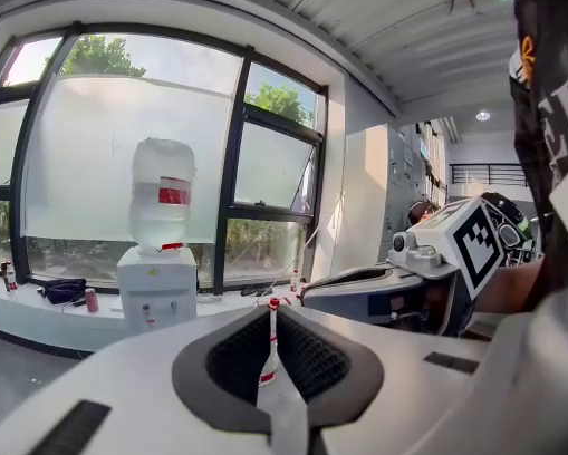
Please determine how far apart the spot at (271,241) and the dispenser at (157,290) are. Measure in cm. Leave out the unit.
116.4
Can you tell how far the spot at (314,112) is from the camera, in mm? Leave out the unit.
1603
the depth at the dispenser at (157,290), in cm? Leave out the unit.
53.0
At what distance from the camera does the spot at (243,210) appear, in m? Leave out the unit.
1.284
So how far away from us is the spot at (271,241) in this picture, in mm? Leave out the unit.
1630
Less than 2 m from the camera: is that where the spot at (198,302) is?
yes
